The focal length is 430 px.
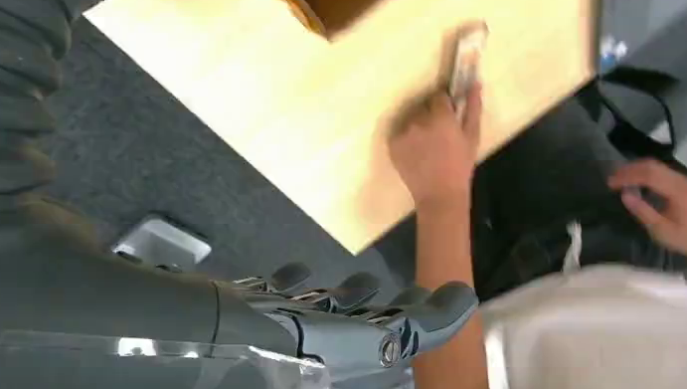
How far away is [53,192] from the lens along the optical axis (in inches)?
48.07

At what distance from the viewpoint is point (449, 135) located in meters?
0.487

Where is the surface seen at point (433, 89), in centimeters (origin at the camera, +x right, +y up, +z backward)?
(10.8, 12.6, -51.5)

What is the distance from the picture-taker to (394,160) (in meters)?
0.516

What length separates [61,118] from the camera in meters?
1.110

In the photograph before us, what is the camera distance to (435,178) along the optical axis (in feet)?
1.597

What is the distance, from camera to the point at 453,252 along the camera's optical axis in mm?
469

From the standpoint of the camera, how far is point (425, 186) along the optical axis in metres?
0.491

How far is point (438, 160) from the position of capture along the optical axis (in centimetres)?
48.7

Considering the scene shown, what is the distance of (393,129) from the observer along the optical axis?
52.9cm
